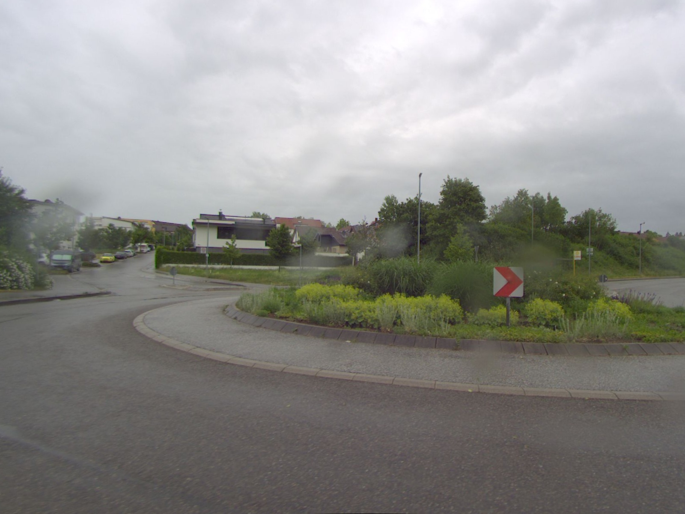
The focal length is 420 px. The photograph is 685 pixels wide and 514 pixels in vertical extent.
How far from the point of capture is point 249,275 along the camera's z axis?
131ft

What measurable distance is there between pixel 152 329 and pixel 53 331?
5.76 ft

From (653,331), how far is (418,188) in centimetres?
5279

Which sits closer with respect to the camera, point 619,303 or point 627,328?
point 627,328

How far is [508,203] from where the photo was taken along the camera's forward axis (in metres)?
54.3

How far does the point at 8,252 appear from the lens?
20.6m

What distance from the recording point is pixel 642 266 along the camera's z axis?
2667 inches

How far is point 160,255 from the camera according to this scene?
197ft

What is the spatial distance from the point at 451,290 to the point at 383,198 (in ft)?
163

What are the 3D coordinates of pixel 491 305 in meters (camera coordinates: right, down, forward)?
(3.51, 1.09, 9.72)

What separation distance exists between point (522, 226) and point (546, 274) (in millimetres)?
47876

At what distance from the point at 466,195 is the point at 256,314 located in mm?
40998

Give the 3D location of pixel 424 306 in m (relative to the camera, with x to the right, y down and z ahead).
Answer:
(1.67, 0.97, 8.49)

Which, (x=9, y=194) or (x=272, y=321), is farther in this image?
(x=9, y=194)

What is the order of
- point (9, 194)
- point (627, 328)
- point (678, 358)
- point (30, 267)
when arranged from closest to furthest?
point (678, 358) → point (627, 328) → point (30, 267) → point (9, 194)

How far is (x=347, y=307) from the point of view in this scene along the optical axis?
833 cm

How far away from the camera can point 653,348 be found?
6.48 m

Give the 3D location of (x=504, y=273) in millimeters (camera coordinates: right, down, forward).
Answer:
(2860, 278, 7271)

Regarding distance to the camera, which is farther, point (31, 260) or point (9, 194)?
point (9, 194)

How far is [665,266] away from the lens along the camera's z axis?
237 ft

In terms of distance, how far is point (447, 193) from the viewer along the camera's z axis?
45.4 metres

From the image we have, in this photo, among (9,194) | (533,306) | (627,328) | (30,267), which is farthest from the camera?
(9,194)

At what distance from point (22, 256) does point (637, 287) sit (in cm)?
2605
